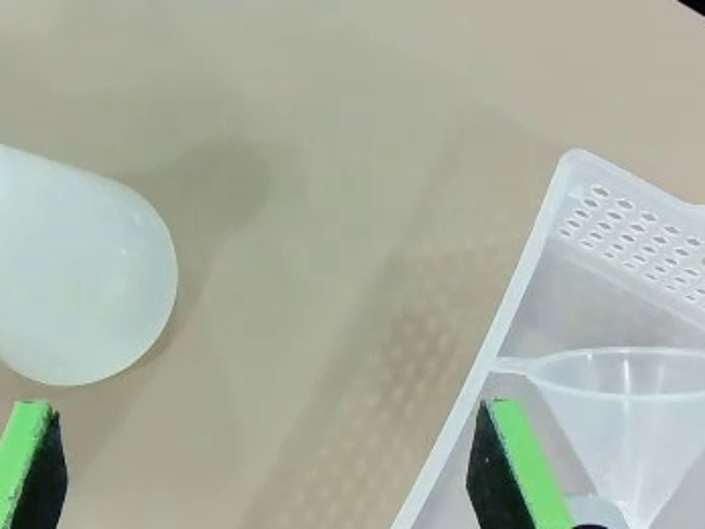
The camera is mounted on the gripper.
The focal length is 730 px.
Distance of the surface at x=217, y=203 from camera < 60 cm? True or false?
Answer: true
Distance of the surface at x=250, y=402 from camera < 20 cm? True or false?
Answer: false
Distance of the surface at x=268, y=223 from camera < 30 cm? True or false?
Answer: false
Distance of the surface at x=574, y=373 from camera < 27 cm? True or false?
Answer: false
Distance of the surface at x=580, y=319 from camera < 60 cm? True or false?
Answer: true
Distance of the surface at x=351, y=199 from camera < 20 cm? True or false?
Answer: false
